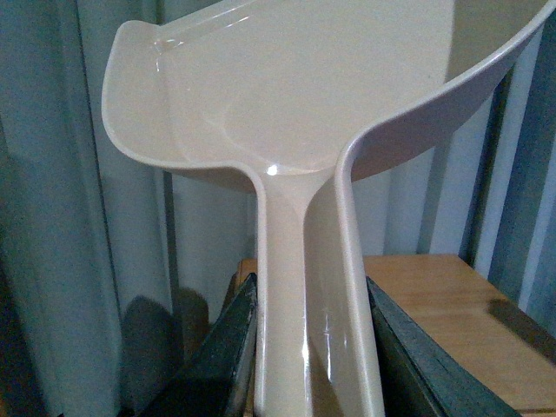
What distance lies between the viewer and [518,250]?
2.337 ft

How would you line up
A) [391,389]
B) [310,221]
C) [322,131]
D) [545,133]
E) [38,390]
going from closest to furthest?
[391,389]
[310,221]
[322,131]
[545,133]
[38,390]

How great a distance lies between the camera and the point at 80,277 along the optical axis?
2.287ft

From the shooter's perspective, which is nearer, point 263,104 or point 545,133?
point 263,104

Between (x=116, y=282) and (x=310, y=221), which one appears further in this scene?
(x=116, y=282)

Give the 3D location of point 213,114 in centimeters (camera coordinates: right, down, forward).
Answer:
(-4.0, -6.2, 21.7)

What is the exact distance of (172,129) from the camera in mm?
219

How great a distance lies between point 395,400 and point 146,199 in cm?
66.4

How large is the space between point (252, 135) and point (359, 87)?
63 millimetres

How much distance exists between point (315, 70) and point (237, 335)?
167 millimetres

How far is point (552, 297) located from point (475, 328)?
337mm

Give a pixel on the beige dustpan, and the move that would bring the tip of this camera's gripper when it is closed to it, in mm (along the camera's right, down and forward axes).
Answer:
(287,86), offset (-4, -92, 99)

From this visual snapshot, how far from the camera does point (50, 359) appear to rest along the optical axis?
0.742 m

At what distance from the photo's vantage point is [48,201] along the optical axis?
1.996ft

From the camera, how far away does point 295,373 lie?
0.084 meters

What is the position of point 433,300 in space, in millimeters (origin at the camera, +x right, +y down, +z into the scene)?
(281, 157, 623)

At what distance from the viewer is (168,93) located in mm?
232

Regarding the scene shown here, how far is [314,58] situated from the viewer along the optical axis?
0.200 meters
